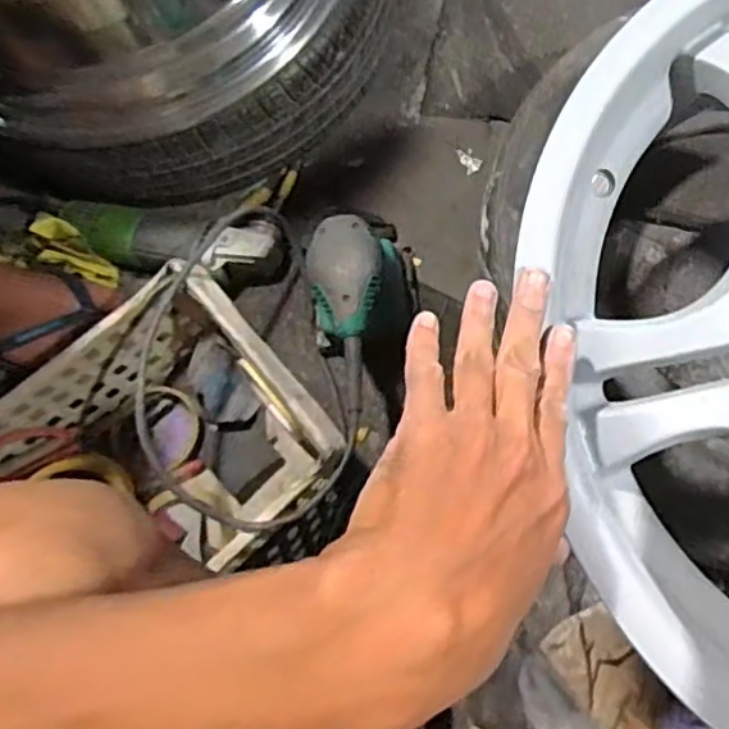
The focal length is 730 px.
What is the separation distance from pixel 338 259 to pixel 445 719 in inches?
16.40

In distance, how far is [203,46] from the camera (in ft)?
2.336

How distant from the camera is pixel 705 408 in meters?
0.357

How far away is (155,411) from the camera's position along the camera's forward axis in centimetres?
82.6

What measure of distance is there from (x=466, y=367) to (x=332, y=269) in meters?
0.382

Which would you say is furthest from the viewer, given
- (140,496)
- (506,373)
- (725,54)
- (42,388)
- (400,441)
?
(140,496)

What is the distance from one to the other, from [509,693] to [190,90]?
0.640 metres

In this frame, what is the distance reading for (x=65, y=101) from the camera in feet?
2.521

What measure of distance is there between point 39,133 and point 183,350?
26.7 centimetres

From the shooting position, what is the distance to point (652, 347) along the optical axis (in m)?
0.372

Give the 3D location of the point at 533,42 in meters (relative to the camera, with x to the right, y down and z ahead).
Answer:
(0.212, -0.406, 0.839)

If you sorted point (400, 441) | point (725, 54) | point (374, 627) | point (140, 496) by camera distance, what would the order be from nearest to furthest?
point (374, 627)
point (400, 441)
point (725, 54)
point (140, 496)

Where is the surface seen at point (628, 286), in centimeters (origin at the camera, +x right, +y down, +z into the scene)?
(28.9, -8.7, 75.5)

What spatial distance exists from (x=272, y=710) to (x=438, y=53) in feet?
2.625

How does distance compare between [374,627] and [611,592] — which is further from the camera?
[611,592]

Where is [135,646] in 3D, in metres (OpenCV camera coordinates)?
(-0.065, 0.081, 0.261)

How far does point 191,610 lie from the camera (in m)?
0.261

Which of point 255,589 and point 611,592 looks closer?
point 255,589

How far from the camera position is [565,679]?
66.3cm

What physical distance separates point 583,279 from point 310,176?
0.525 meters

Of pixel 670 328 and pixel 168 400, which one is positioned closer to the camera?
pixel 670 328

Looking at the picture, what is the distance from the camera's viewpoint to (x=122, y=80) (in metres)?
0.761

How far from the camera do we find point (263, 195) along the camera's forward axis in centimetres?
88.3
